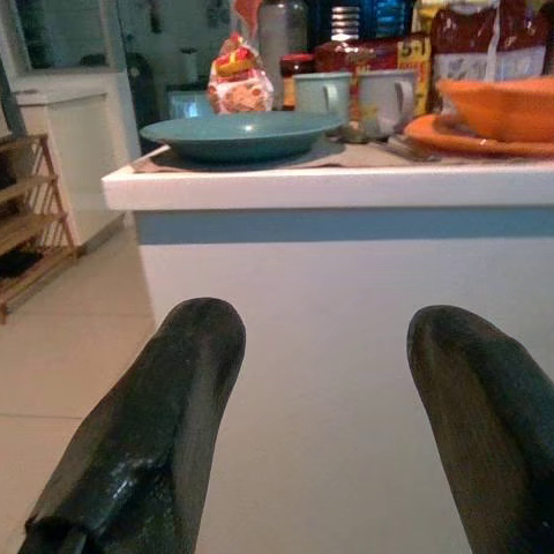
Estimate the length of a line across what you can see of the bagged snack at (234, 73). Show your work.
Real size ~ 8.7 cm
Opposite edges: (210, 75), (264, 71)
Size in pixels = sqrt((264 - 210)**2 + (75 - 71)**2) = 54 px
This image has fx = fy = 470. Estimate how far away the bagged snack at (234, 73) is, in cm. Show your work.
Distance = focal length * real size / size in pixels = 470 * 8.7 / 54 = 75.7 cm
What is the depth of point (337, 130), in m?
0.605
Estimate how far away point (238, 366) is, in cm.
10.6
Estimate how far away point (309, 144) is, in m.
0.485
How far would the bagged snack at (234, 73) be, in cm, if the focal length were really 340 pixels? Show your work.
Distance = focal length * real size / size in pixels = 340 * 8.7 / 54 = 54.8 cm
